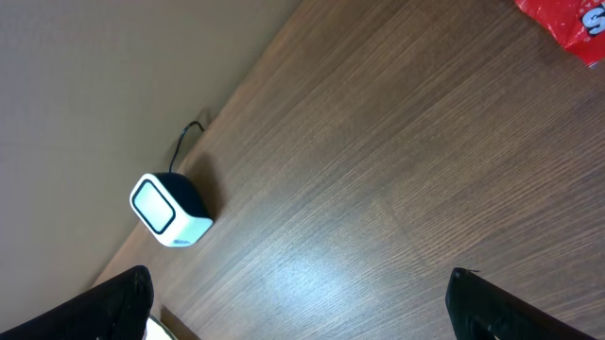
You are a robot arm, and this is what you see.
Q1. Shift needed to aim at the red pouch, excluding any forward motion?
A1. 229 millimeters to the right, 80 millimeters up.

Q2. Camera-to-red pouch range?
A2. Approx. 257 millimeters.

